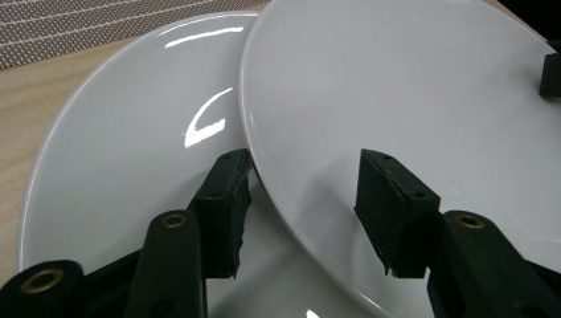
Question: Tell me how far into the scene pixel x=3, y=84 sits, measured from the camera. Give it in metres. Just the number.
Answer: 0.118

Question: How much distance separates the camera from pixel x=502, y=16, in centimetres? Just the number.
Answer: 18.2

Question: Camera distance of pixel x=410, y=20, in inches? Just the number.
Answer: 7.0

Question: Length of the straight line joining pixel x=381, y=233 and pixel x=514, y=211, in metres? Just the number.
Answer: 0.097

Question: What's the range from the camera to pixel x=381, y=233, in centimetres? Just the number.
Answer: 8.1

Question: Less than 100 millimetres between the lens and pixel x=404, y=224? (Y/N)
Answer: Y

